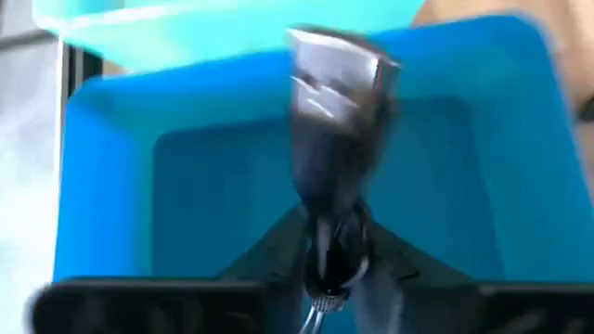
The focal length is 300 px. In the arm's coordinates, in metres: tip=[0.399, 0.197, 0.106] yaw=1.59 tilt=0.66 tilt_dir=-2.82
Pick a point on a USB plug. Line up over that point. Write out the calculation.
USB plug: pixel (336, 88)
Where the gripper would land: (327, 221)
Offset right in the image: about 0.010 m
Offset up in the image: about 0.021 m
Image right, in the arm's axes = (cos(yaw), sin(yaw)) = (cos(1.59), sin(1.59)) = (-0.019, 1.000)
Image up, in the arm's axes = (-sin(yaw), cos(yaw)) = (-1.000, -0.019)
Move = offset right * image right + offset up * image up = 0.010 * (-0.019, 1.000) + 0.021 * (-1.000, -0.019) = (-0.021, 0.010) m
Goal = tip + move = (0.399, 0.197) + (-0.021, 0.010) = (0.378, 0.207) m
Length of the move = sqrt((-0.021)^2 + 0.010^2) = 0.023 m
Lined up to begin with (within 0.02 m)? 0.023 >= 0.02, so no
